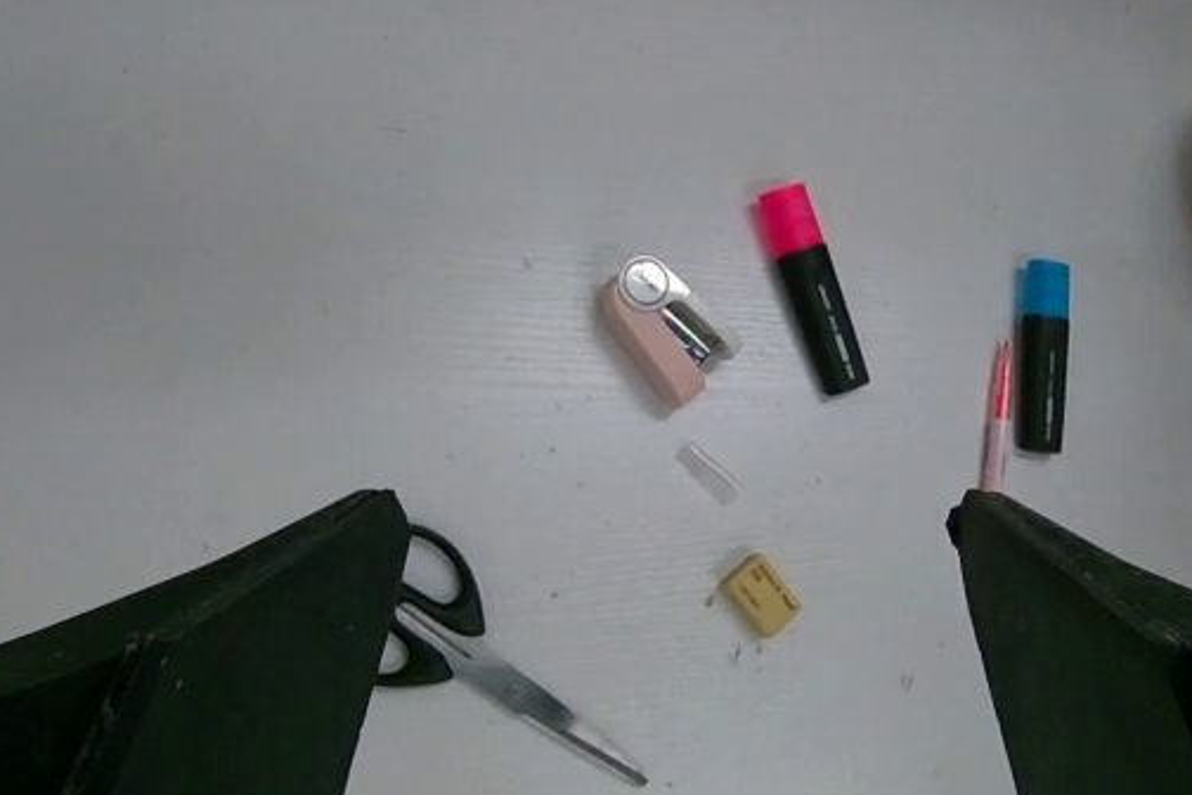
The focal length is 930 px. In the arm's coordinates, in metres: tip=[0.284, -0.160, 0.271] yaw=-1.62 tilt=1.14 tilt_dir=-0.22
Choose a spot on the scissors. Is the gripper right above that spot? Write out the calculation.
Scissors: at (438, 632)
Spot straight below the gripper: (492, 573)
Offset right in the picture ≈ -0.021 m
Offset up in the picture ≈ -0.025 m
Picture right, in the arm's axes = (cos(yaw), sin(yaw)) = (cos(-1.62), sin(-1.62)) = (-0.049, -0.999)
Picture up, in the arm's axes = (-sin(yaw), cos(yaw)) = (0.999, -0.049)
Move = offset right * picture right + offset up * picture up = -0.021 * (-0.049, -0.999) + (-0.025) * (0.999, -0.049) = (-0.024, 0.022) m
Target = tip + move = (0.284, -0.160) + (-0.024, 0.022) = (0.260, -0.138) m
Distance to move = sqrt((-0.024)^2 + 0.022^2) = 0.033 m
Lined up (within 0.02 m)? 0.033 >= 0.02, so no
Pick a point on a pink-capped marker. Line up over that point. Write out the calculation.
Pink-capped marker: at (1001, 389)
Spot straight below the gripper: (492, 573)
Offset right in the picture ≈ 0.261 m
Offset up in the picture ≈ 0.098 m
Picture right, in the arm's axes = (cos(yaw), sin(yaw)) = (cos(-1.62), sin(-1.62)) = (-0.049, -0.999)
Picture up, in the arm's axes = (-sin(yaw), cos(yaw)) = (0.999, -0.049)
Move = offset right * picture right + offset up * picture up = 0.261 * (-0.049, -0.999) + 0.098 * (0.999, -0.049) = (0.085, -0.266) m
Target = tip + move = (0.284, -0.160) + (0.085, -0.266) = (0.369, -0.426) m
Distance to move = sqrt(0.085^2 + (-0.266)^2) = 0.279 m
Lined up to begin with (within 0.02 m)? 0.279 >= 0.02, so no
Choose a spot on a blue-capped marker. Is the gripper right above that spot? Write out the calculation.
Blue-capped marker: at (1048, 278)
Spot straight below the gripper: (492, 573)
Offset right in the picture ≈ 0.287 m
Offset up in the picture ≈ 0.158 m
Picture right, in the arm's axes = (cos(yaw), sin(yaw)) = (cos(-1.62), sin(-1.62)) = (-0.049, -0.999)
Picture up, in the arm's axes = (-sin(yaw), cos(yaw)) = (0.999, -0.049)
Move = offset right * picture right + offset up * picture up = 0.287 * (-0.049, -0.999) + 0.158 * (0.999, -0.049) = (0.144, -0.294) m
Target = tip + move = (0.284, -0.160) + (0.144, -0.294) = (0.428, -0.454) m
Distance to move = sqrt(0.144^2 + (-0.294)^2) = 0.327 m
Lined up (within 0.02 m)? 0.327 >= 0.02, so no
